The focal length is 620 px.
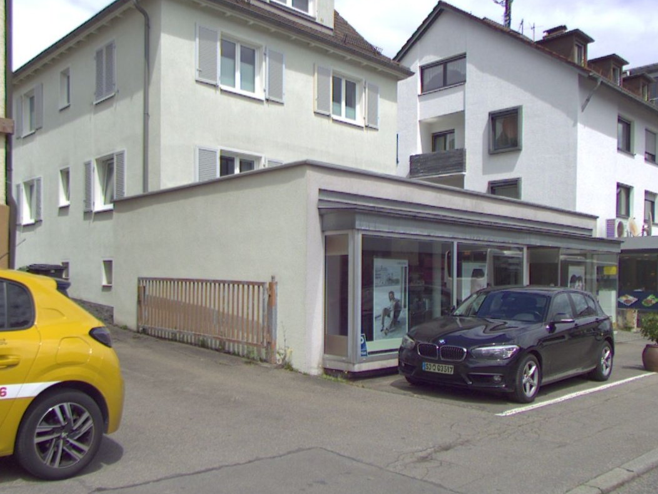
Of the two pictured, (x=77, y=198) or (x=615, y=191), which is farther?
(x=615, y=191)

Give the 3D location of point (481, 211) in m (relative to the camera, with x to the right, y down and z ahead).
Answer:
(3.02, -0.66, 12.97)

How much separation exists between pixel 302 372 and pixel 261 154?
28.1 ft

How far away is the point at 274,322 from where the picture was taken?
9.59 m

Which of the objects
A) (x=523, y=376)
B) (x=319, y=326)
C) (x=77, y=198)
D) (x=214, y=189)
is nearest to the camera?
(x=523, y=376)

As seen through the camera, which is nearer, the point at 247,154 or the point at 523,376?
the point at 523,376

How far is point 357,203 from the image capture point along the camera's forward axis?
401 inches

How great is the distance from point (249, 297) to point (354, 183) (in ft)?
8.07

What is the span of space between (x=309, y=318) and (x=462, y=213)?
4573mm

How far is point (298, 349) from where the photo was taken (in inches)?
368

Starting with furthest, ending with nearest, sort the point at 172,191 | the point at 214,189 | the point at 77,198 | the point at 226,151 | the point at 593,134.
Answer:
1. the point at 593,134
2. the point at 77,198
3. the point at 226,151
4. the point at 172,191
5. the point at 214,189

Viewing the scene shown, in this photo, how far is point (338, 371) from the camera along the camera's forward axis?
9.31m

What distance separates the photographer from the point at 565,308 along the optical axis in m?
9.77

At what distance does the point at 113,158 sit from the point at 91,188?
133cm

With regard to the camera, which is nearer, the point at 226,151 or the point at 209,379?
the point at 209,379

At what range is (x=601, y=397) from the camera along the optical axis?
8391 millimetres

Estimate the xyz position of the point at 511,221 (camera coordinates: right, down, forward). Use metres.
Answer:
(3.87, -0.49, 13.90)

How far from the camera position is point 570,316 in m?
8.76

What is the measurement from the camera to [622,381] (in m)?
9.75

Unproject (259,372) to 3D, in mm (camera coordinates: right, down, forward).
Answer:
(-1019, 1750, 8910)

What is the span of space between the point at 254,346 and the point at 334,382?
193 cm

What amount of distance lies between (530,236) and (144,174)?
8.56 meters

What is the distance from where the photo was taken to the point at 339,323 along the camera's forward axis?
34.3 ft
